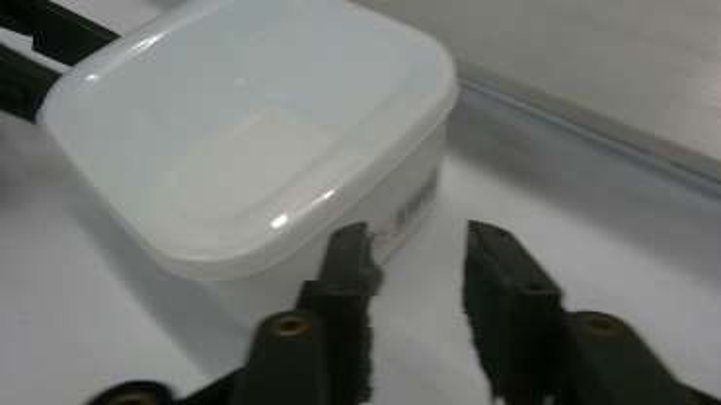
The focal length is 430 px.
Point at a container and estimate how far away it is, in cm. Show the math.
Location: (168, 131)
Edges: (135, 237), (400, 26)
Apparent span = sqrt((400 - 135)^2 + (237 - 26)^2) = 339 px
Physical span ≈ 11.2 cm
Depth = focal length * physical span / apparent span = 430 * 11.2 / 339 = 14.2 cm
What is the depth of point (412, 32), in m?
0.15
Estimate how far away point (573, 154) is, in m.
0.20
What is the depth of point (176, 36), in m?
0.16
